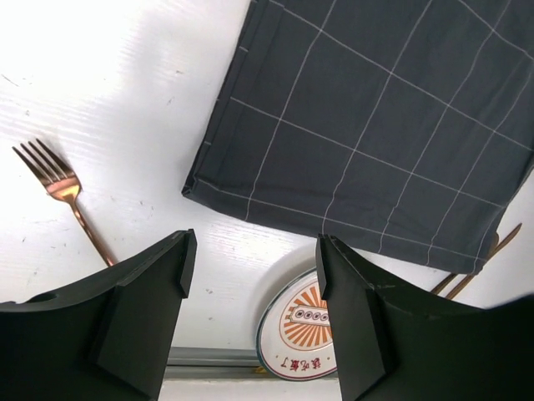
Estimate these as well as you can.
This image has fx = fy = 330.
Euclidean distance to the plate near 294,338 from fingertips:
348 mm.
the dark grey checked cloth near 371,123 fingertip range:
266 mm.
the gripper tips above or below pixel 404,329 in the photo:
Above.
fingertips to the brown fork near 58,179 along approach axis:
109 mm.
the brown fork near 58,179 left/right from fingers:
173 mm to the left.
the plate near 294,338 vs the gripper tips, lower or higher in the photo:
Lower.
